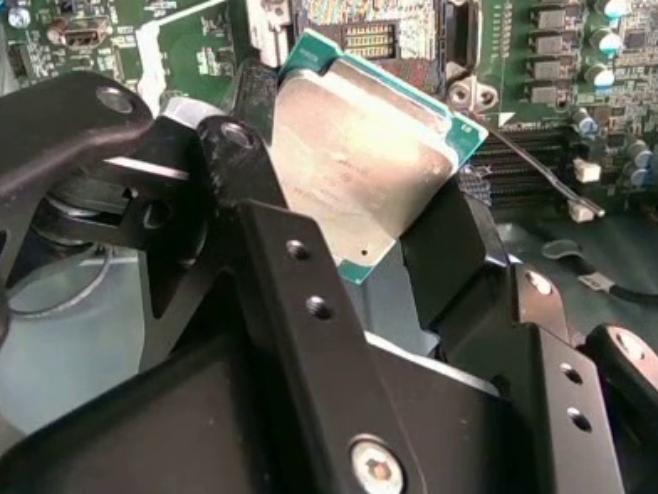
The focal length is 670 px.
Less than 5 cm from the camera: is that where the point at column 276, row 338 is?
Nope
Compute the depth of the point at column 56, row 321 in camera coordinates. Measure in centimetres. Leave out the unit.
27.4
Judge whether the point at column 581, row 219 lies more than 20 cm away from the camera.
Yep
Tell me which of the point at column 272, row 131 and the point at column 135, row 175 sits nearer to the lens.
point at column 135, row 175
